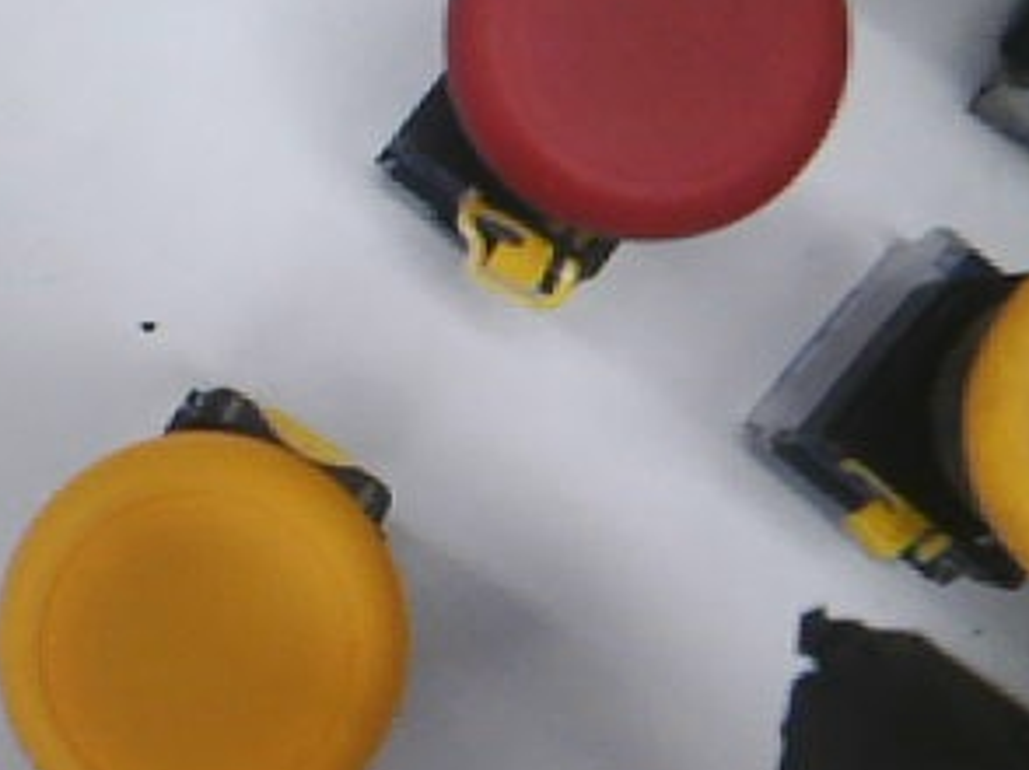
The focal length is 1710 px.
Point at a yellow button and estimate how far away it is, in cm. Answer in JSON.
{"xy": [201, 628], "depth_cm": 15.7}
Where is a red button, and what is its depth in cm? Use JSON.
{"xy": [652, 15], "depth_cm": 16.0}
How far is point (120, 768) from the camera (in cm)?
15.6
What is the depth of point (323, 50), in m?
0.234
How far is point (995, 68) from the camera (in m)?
0.234
